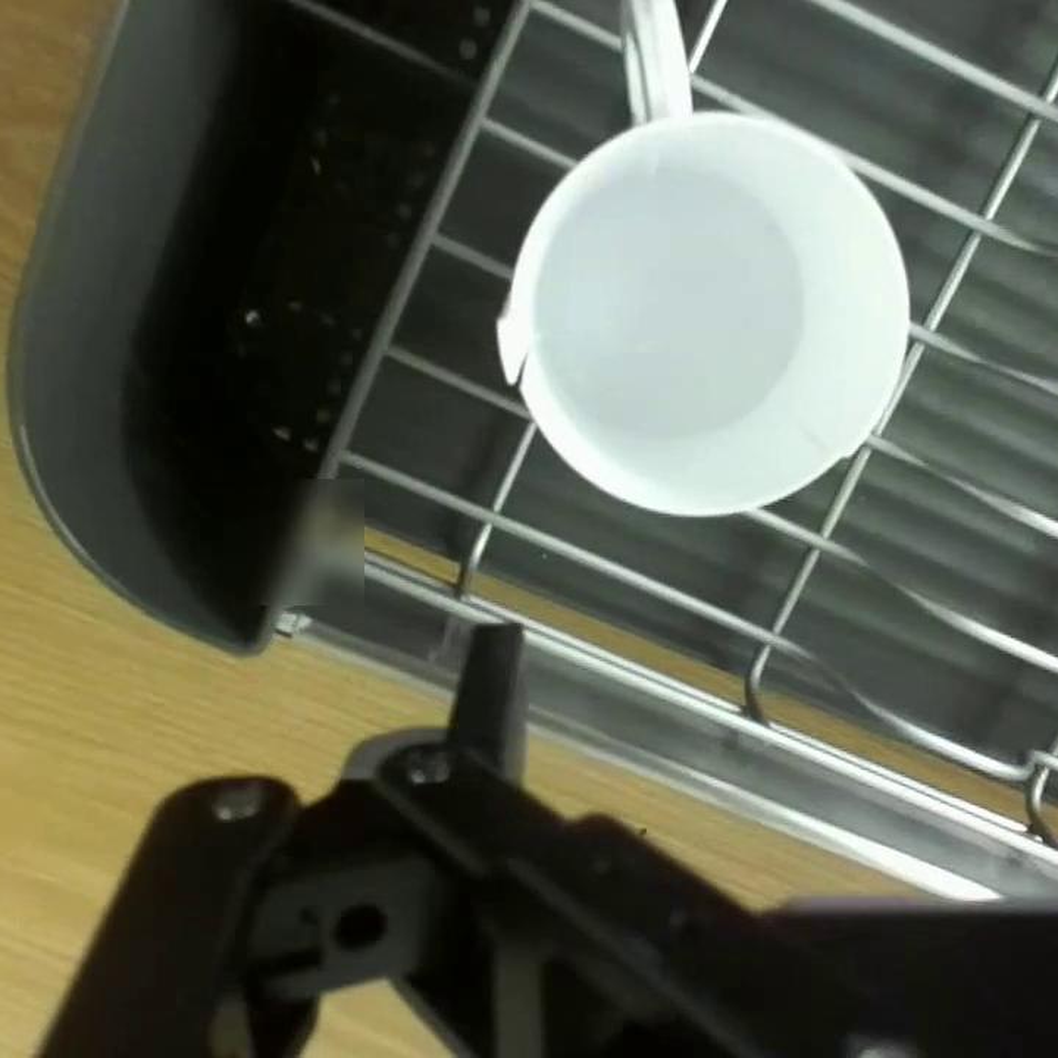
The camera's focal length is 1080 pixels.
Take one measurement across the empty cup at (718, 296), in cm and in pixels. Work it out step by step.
Physical span ≈ 7.2 cm
Opposite edges: (630, 505), (791, 126)
Span in the image = sqrt((791 - 630)^2 + (505 - 126)^2) = 412 px
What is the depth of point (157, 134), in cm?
18.4
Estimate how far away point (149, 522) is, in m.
0.201
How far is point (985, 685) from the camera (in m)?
0.322
